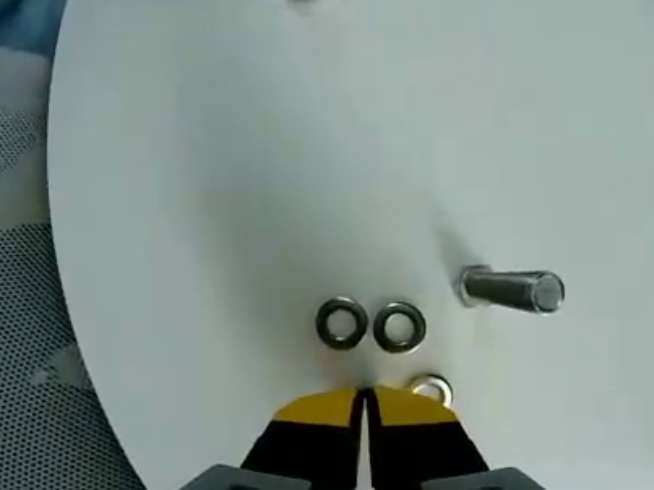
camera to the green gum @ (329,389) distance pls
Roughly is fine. Can't see any green gum.
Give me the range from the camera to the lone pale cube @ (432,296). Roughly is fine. Not found.
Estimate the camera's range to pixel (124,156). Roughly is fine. Roughly 15 centimetres.
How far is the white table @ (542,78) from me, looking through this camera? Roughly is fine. Roughly 12 centimetres.
